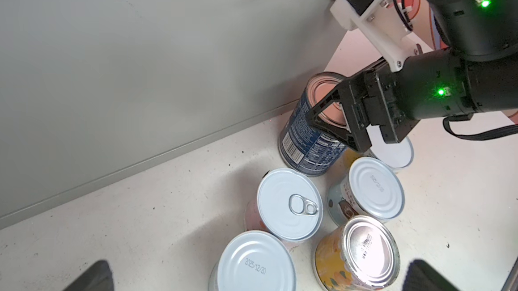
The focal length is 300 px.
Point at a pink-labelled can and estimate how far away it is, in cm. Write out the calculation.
Position in the image: (285, 207)
Opposite edges: (256, 193), (320, 222)
Apparent span = sqrt((320 - 256)**2 + (222 - 193)**2) = 70 px
Actual span ~ 7.4 cm
Distance from the camera = focal length * actual span / apparent span = 300 * 7.4 / 70 = 31.7 cm
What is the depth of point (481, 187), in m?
0.50
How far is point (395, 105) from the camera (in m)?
0.28
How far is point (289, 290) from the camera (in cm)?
27.3
